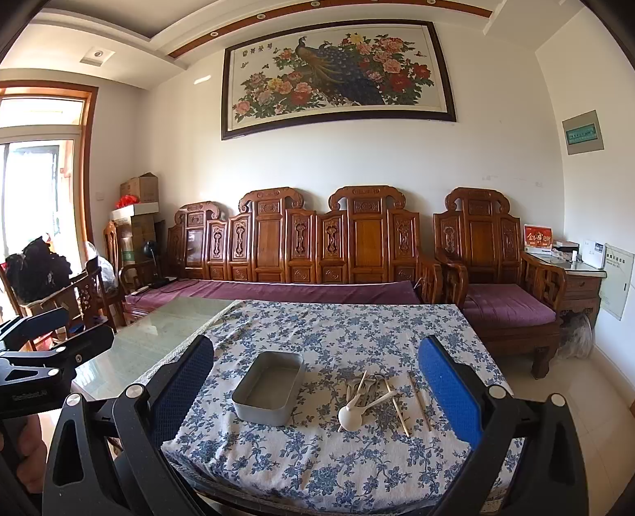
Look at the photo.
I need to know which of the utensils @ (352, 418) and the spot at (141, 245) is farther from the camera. The spot at (141, 245)
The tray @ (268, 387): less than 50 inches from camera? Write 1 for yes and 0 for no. 1
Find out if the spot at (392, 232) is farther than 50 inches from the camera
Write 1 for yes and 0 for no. 1
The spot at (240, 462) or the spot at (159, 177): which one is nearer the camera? The spot at (240, 462)
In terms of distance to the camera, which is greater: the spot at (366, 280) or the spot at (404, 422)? The spot at (366, 280)
